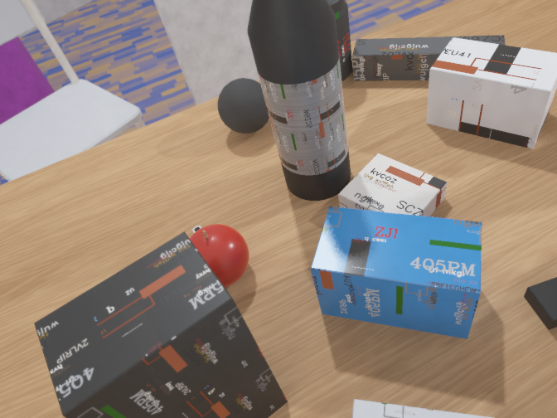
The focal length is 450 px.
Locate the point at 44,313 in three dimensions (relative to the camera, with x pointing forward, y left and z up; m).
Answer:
(0.464, 0.235, -0.105)

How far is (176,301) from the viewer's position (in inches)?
9.49

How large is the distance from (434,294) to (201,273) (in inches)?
6.89

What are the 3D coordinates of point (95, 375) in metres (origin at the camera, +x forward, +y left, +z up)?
(0.222, 0.088, -0.081)

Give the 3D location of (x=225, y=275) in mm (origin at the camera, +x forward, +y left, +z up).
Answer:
(408, 48, -60)

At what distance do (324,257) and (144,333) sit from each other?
0.159 meters

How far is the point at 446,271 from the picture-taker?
0.320 metres

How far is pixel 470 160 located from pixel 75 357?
428 millimetres

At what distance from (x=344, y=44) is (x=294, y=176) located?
229mm

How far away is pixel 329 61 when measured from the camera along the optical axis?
0.380 meters

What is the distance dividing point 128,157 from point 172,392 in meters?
0.419

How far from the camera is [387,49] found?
59.3cm

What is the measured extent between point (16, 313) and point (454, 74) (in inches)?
20.53

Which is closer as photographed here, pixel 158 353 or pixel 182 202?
pixel 158 353

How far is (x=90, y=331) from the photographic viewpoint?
24.0 centimetres

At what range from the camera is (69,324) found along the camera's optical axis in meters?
0.245

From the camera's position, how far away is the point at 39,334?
0.803ft

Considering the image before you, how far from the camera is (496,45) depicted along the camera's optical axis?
0.491m

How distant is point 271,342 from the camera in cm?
39.3
